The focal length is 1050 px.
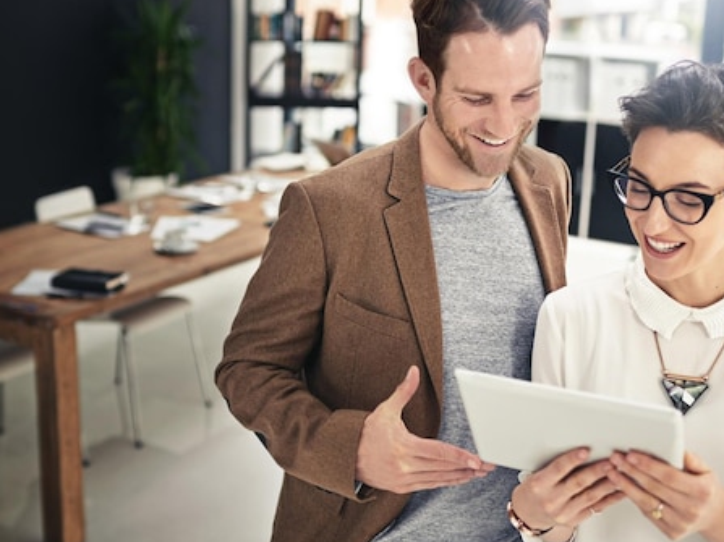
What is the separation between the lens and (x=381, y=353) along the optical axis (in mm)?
1710

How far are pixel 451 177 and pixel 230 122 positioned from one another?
6.99m

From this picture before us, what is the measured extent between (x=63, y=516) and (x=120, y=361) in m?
1.66

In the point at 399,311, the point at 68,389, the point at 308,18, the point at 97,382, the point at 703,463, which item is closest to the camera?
the point at 703,463

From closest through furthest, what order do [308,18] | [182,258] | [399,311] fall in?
[399,311] < [182,258] < [308,18]

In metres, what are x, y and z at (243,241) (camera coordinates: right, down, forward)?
(-0.50, -0.12, 4.49)

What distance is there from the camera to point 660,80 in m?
1.42

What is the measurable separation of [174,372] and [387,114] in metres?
3.96

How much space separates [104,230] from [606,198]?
7.41 ft

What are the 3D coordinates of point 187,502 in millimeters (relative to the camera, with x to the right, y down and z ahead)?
(-671, 889, 4078)

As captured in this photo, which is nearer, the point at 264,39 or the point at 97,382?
the point at 97,382

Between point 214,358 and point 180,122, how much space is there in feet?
7.48

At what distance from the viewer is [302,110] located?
340 inches

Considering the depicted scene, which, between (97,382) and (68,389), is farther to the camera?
(97,382)

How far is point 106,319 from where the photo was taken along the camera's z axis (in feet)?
15.1

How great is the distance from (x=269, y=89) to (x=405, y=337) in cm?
689

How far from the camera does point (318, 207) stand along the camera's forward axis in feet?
5.52

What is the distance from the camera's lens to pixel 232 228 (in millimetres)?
4682

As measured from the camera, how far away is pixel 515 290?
1.74 m

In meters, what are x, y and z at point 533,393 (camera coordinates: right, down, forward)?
(0.21, 0.15, 1.26)

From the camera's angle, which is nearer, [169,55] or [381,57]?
[169,55]

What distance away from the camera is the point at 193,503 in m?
4.07

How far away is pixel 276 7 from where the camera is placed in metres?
8.63
